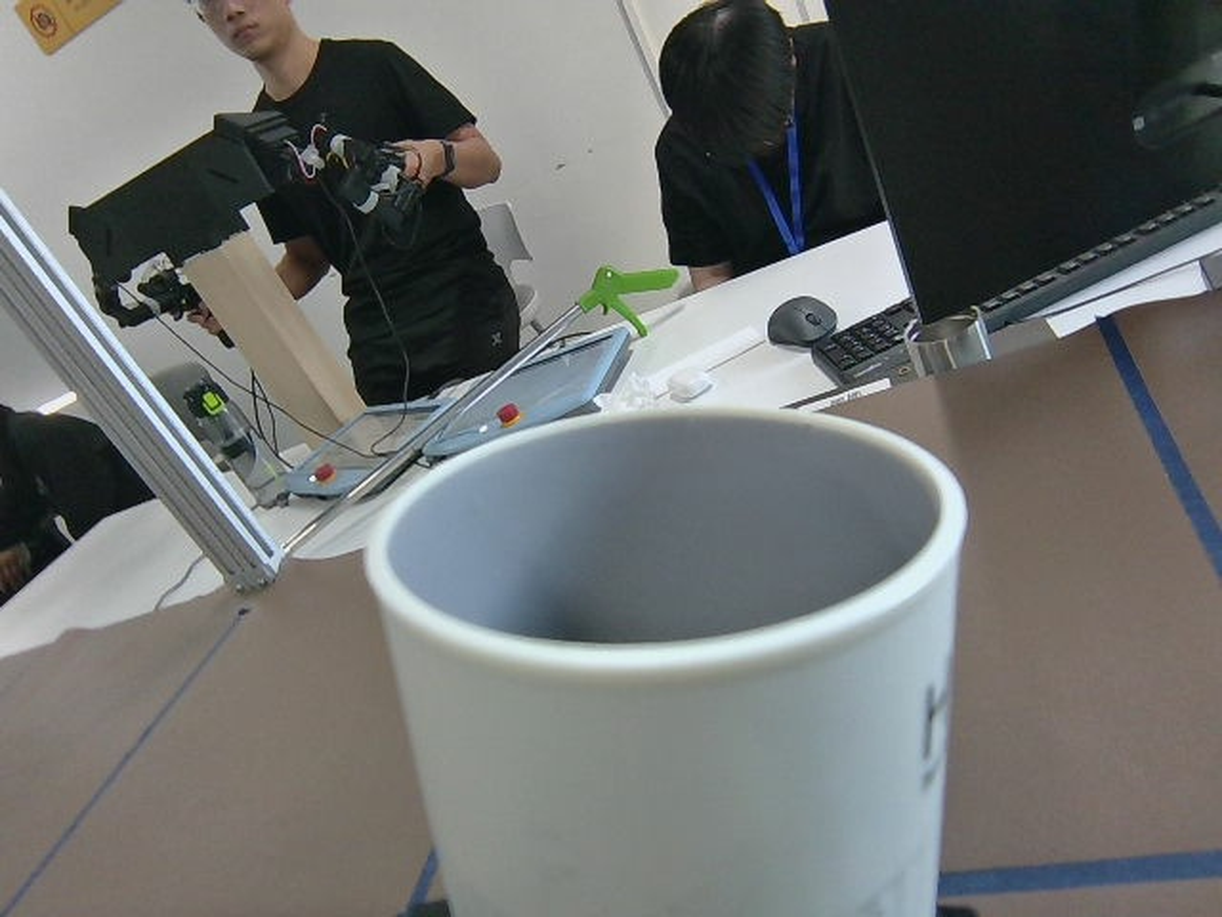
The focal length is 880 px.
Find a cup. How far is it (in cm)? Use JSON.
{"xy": [669, 621], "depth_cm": 15.7}
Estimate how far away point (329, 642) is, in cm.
75.2
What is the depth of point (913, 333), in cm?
68.8
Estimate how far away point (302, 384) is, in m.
1.567
